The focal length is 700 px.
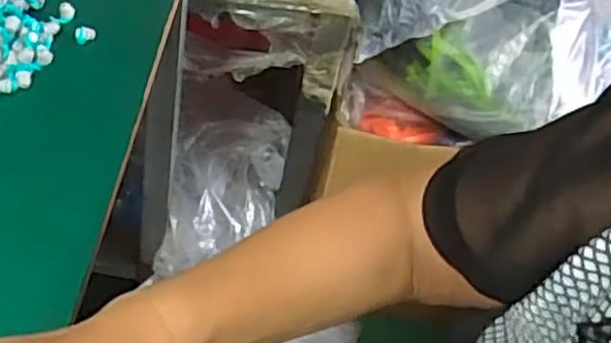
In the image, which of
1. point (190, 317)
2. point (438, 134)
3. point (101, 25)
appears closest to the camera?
point (190, 317)

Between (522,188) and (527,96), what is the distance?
2.060ft

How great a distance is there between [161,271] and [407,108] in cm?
42.7

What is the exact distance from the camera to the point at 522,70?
3.049 feet

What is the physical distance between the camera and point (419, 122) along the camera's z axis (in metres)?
1.018

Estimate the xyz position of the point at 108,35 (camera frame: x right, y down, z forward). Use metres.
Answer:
(-0.237, -0.164, 0.814)

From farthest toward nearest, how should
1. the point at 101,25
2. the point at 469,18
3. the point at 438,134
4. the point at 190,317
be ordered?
the point at 438,134 > the point at 469,18 > the point at 101,25 > the point at 190,317

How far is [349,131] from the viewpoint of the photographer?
961mm

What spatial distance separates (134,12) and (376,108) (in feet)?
1.248

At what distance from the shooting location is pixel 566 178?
0.314 m

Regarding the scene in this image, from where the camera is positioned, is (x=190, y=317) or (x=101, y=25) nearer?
(x=190, y=317)

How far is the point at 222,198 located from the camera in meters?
1.039

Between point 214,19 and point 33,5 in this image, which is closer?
point 33,5

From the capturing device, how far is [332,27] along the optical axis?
83.4cm

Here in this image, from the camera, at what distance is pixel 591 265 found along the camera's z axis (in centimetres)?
29.8

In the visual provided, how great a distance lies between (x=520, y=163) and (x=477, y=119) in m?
0.619

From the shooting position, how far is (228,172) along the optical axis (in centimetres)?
105.2

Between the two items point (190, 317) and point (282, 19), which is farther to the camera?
point (282, 19)

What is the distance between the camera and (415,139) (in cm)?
102.3

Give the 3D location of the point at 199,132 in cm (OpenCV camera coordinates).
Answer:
(-15.8, -5.8, 103.5)

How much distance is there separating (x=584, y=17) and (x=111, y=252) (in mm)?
765

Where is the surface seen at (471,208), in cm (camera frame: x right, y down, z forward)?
(8.0, 1.7, 36.3)

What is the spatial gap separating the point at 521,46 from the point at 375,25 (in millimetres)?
226
